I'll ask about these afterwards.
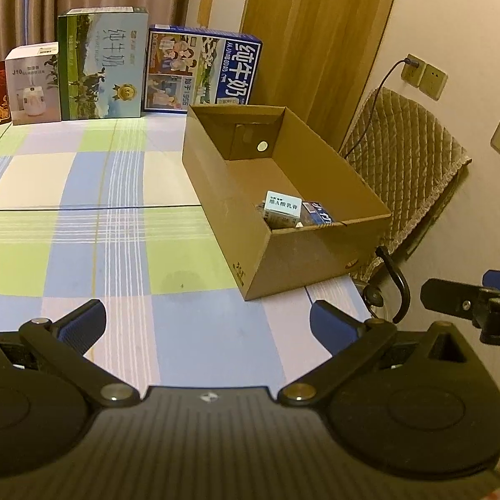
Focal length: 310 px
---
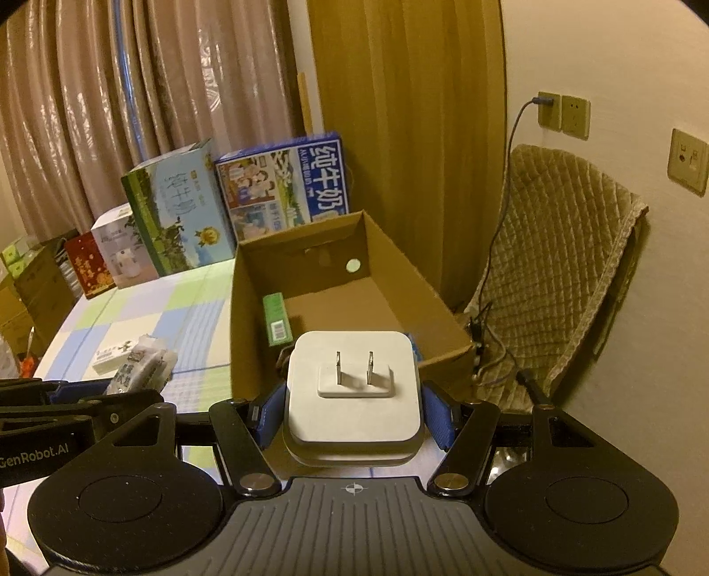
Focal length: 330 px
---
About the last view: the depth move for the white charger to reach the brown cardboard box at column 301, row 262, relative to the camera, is farther
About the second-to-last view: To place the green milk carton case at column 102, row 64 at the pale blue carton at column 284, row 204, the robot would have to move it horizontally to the right in the image.
